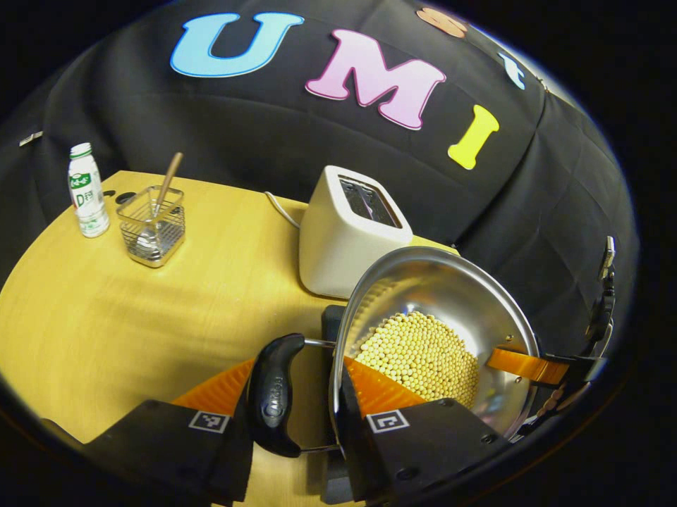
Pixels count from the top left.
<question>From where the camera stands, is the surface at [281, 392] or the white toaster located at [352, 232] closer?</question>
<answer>Weighing the surface at [281, 392] against the white toaster located at [352, 232] for camera distance, the nearer is the surface at [281, 392].</answer>
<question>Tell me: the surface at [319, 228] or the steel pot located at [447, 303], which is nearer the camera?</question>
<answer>Looking at the surface at [319, 228] and the steel pot located at [447, 303], what sits nearer the lens is the steel pot located at [447, 303].</answer>
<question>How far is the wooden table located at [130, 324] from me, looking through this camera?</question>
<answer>From the viewpoint of this photo, the wooden table located at [130, 324] is 18.1 cm away.</answer>
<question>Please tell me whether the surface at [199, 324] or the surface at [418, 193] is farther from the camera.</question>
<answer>Of the surface at [199, 324] and the surface at [418, 193], the one sitting further away is the surface at [418, 193].</answer>
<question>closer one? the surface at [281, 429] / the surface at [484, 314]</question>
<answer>Weighing the surface at [281, 429] against the surface at [484, 314] for camera distance, the nearer is the surface at [281, 429].</answer>
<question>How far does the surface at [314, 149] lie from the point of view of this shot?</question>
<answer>The z-distance from the camera to the surface at [314, 149] is 55.1 cm.</answer>
